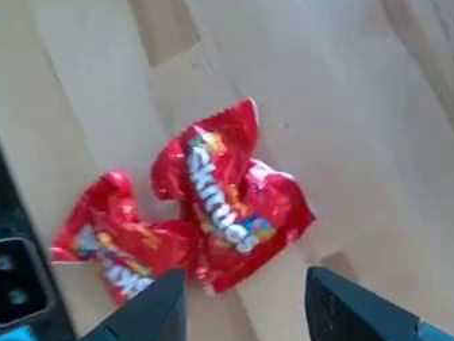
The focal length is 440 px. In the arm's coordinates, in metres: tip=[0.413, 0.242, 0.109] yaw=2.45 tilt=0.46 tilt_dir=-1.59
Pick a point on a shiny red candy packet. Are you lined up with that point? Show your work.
Shiny red candy packet: pixel (239, 198)
Spot straight below the gripper: (300, 247)
Gap right in the picture ≈ -0.027 m
Gap up in the picture ≈ 0.025 m
Picture right, in the arm's axes = (cos(yaw), sin(yaw)) = (cos(2.45), sin(2.45)) = (-0.770, 0.638)
Picture up, in the arm's axes = (-sin(yaw), cos(yaw)) = (-0.638, -0.770)
Move = gap right · picture right + gap up · picture up = -0.027 · (-0.770, 0.638) + 0.025 · (-0.638, -0.770) = (0.005, -0.036) m
New position = tip + move = (0.413, 0.242) + (0.005, -0.036) = (0.418, 0.206) m
Length of the move = √(0.005² + (-0.036)²) = 0.036 m
Lined up (within 0.02 m)? 0.036 ≥ 0.02, so no
